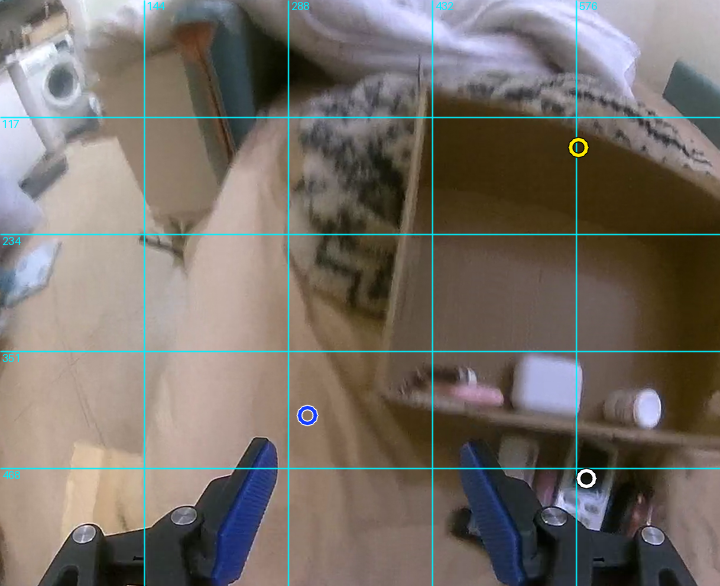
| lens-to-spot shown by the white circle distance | 7.3 inches. |
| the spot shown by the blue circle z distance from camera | 9.0 inches. |
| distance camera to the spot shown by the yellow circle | 8.0 inches. |
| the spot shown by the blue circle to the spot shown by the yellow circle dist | 10.2 inches. |
